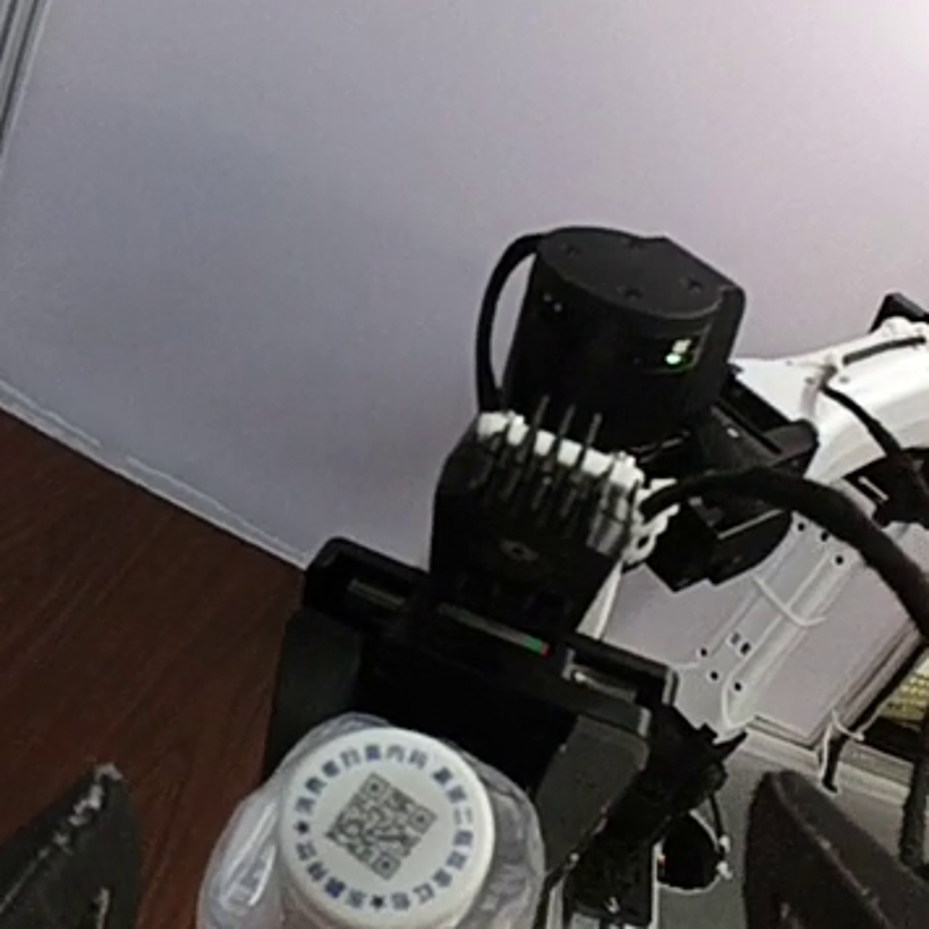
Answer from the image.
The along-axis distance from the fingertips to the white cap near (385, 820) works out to 0.005 meters.
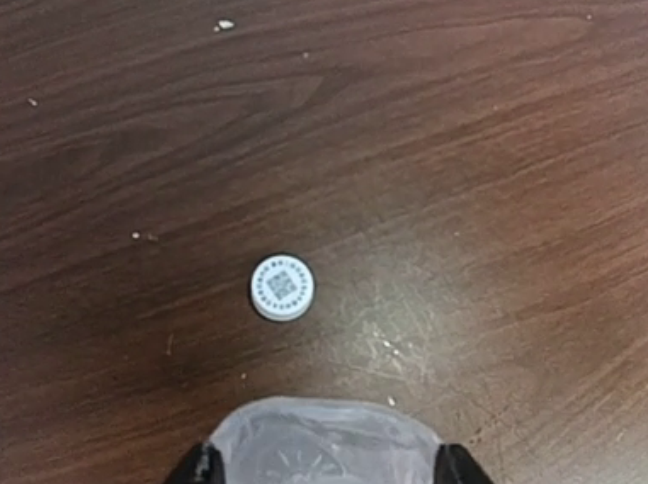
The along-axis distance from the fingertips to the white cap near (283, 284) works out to 0.164 meters.
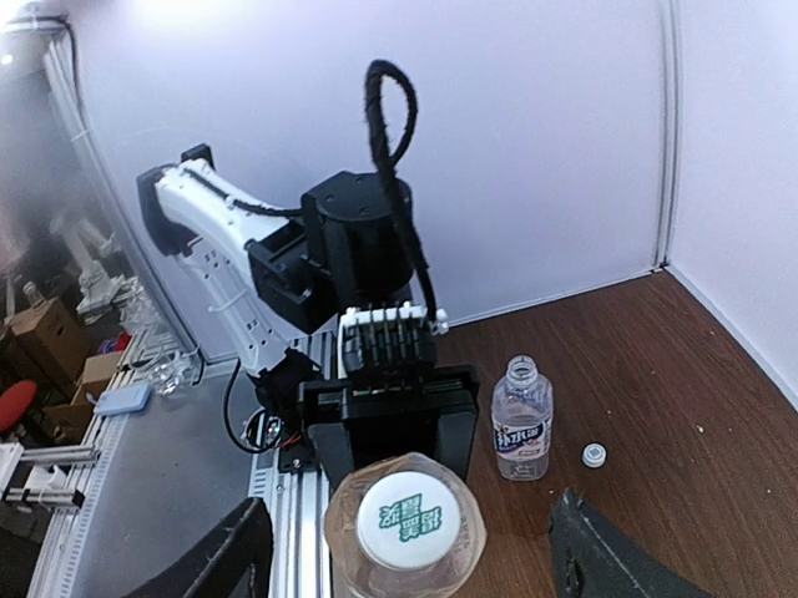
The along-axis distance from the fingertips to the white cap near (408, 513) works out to 0.016 meters.
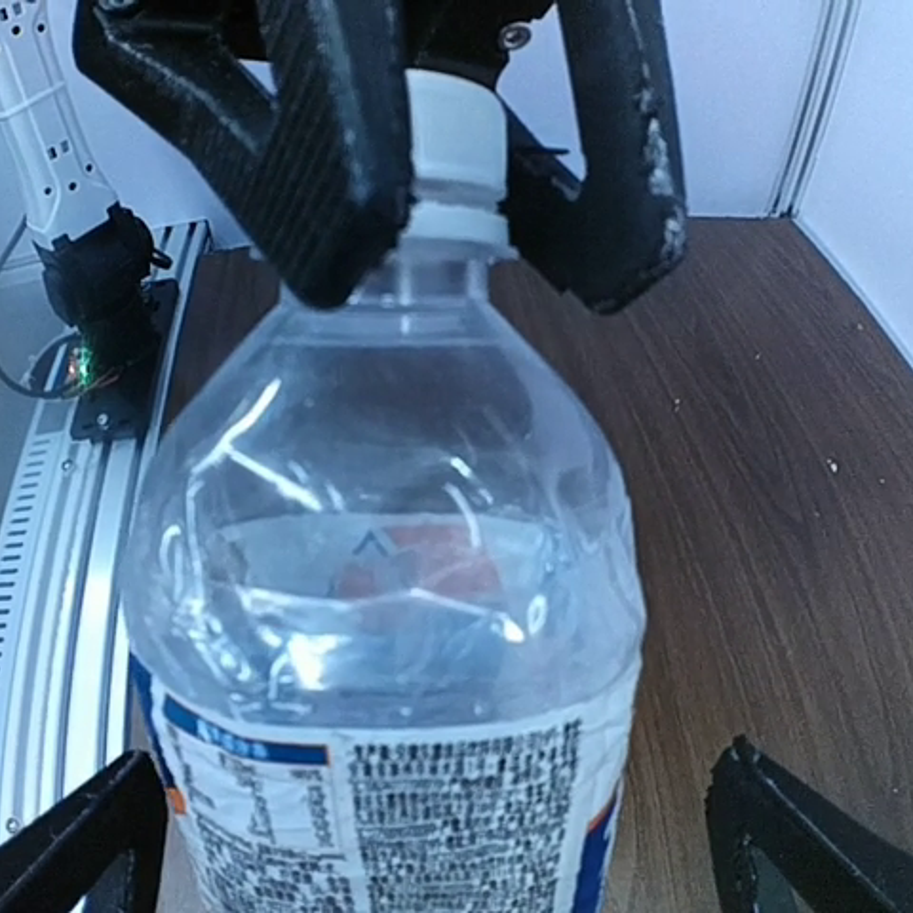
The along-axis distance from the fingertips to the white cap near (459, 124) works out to 0.006 meters.
